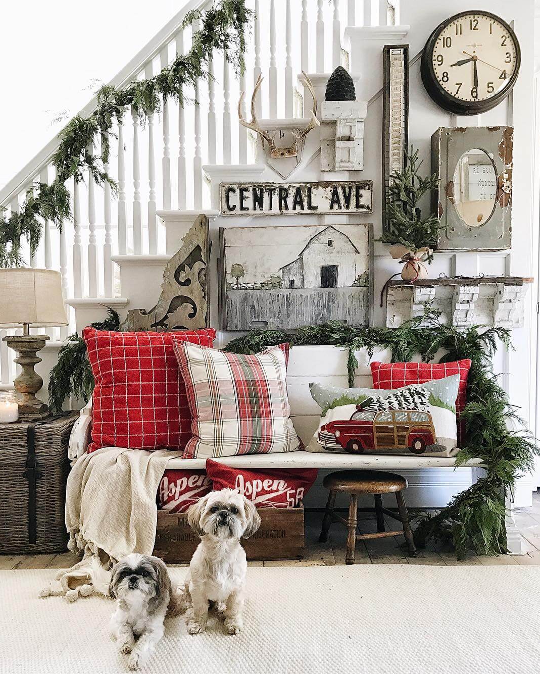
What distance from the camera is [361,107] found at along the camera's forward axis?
8.84 feet

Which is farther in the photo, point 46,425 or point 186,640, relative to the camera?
point 46,425

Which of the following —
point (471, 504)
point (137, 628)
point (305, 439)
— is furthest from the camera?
point (305, 439)

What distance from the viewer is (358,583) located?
1.99 metres

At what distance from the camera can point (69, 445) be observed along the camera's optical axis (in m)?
2.32

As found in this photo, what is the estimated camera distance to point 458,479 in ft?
9.40

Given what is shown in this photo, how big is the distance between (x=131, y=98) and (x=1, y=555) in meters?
2.39

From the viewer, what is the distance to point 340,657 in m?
1.54

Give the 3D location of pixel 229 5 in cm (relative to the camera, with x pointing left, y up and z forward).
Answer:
(22, 177, 277)

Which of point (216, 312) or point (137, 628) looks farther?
point (216, 312)

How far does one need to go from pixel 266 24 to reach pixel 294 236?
1.24 m

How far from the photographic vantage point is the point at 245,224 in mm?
2875

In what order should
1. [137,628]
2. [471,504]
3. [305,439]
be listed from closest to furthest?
1. [137,628]
2. [471,504]
3. [305,439]

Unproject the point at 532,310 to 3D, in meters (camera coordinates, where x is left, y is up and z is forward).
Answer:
(-1.61, 0.16, 3.17)

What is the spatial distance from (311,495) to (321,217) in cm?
155

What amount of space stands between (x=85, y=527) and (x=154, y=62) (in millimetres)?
2453

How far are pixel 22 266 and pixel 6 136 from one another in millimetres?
1119

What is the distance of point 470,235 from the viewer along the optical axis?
2.78m

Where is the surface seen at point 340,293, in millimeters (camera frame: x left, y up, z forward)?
(-382, 239, 2823)

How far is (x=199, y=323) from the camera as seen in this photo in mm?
2742

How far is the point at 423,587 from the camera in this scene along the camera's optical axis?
196cm

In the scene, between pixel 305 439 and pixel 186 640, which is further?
pixel 305 439

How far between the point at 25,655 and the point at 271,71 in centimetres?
284
